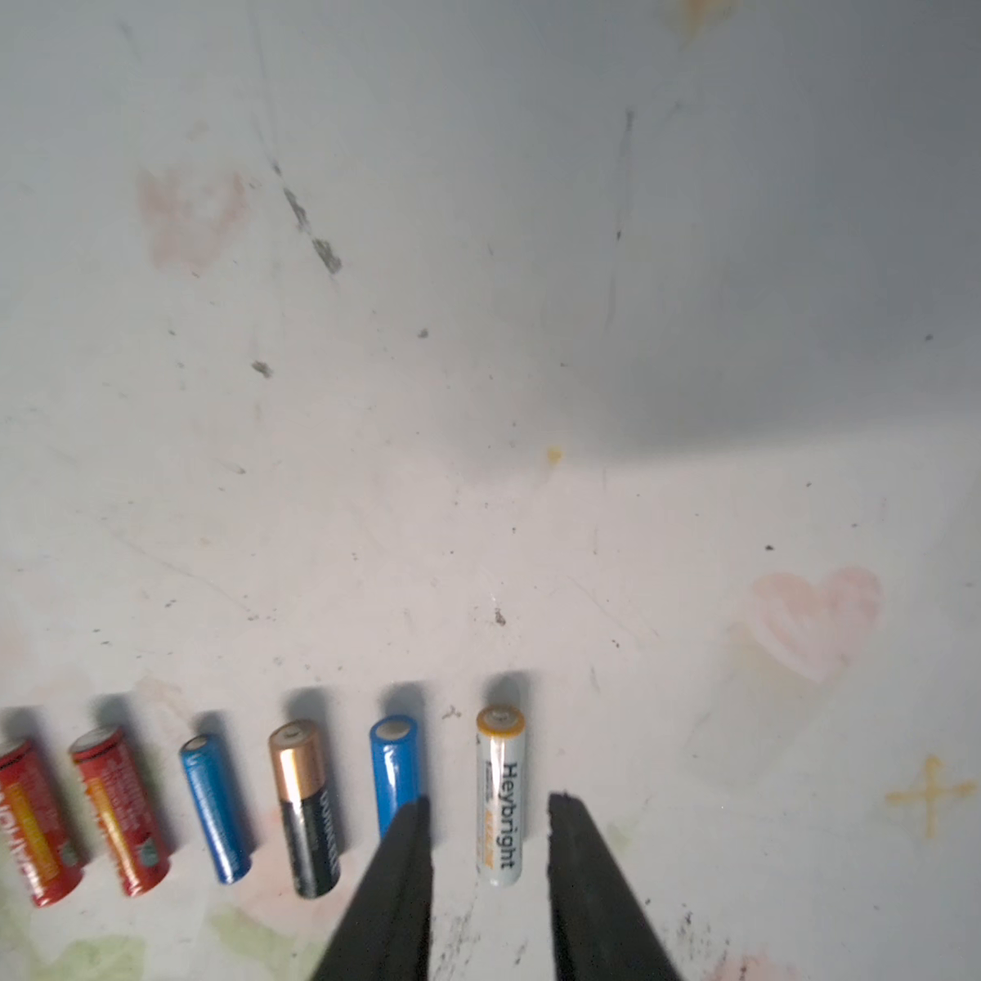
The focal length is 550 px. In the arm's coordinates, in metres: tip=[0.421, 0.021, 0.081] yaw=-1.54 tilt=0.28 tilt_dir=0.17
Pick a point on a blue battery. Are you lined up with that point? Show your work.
Blue battery: pixel (203, 750)
Where the gripper would land: (483, 642)
Offset right in the picture ≈ -0.083 m
Offset up in the picture ≈ -0.030 m
Picture right, in the arm's axes = (cos(yaw), sin(yaw)) = (cos(-1.54), sin(-1.54)) = (0.031, -1.000)
Picture up, in the arm's axes = (-sin(yaw), cos(yaw)) = (1.000, 0.031)
Move = offset right · picture right + offset up · picture up = -0.083 · (0.031, -1.000) + (-0.030) · (1.000, 0.031) = (-0.033, 0.082) m
New position = tip + move = (0.421, 0.021) + (-0.033, 0.082) = (0.388, 0.103) m
Length of the move = √((-0.033)² + 0.082²) = 0.088 m
Lined up (within 0.02 m)? 0.088 ≥ 0.02, so no
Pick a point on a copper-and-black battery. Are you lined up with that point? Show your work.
Copper-and-black battery: pixel (297, 741)
Where the gripper would land: (483, 642)
Offset right in the picture ≈ -0.053 m
Offset up in the picture ≈ -0.025 m
Picture right, in the arm's axes = (cos(yaw), sin(yaw)) = (cos(-1.54), sin(-1.54)) = (0.031, -1.000)
Picture up, in the arm's axes = (-sin(yaw), cos(yaw)) = (1.000, 0.031)
Move = offset right · picture right + offset up · picture up = -0.053 · (0.031, -1.000) + (-0.025) · (1.000, 0.031) = (-0.027, 0.052) m
New position = tip + move = (0.421, 0.021) + (-0.027, 0.052) = (0.394, 0.073) m
Length of the move = √((-0.027)² + 0.052²) = 0.059 m
Lined up (within 0.02 m)? 0.059 ≥ 0.02, so no
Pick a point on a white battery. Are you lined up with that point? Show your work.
White battery: pixel (503, 741)
Where the gripper would land: (483, 642)
Offset right in the picture ≈ 0.006 m
Offset up in the picture ≈ -0.021 m
Picture right, in the arm's axes = (cos(yaw), sin(yaw)) = (cos(-1.54), sin(-1.54)) = (0.031, -1.000)
Picture up, in the arm's axes = (-sin(yaw), cos(yaw)) = (1.000, 0.031)
Move = offset right · picture right + offset up · picture up = 0.006 · (0.031, -1.000) + (-0.021) · (1.000, 0.031) = (-0.021, -0.007) m
New position = tip + move = (0.421, 0.021) + (-0.021, -0.007) = (0.400, 0.014) m
Length of the move = √((-0.021)² + (-0.007)²) = 0.022 m
Lined up (within 0.02 m)? 0.022 ≥ 0.02, so no
